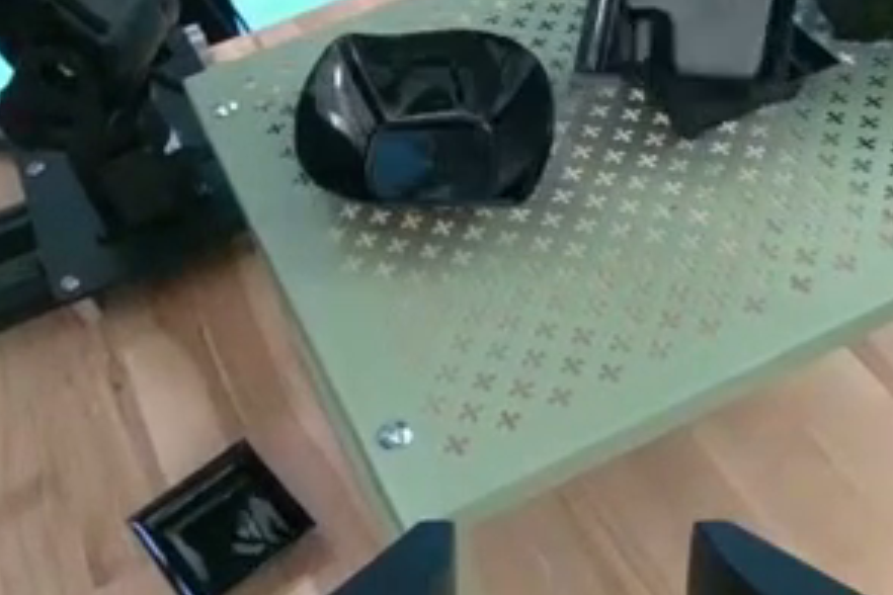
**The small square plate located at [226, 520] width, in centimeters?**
Something like 6.1 cm.

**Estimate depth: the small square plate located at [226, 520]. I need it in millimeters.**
Roughly 428 mm from the viewpoint.

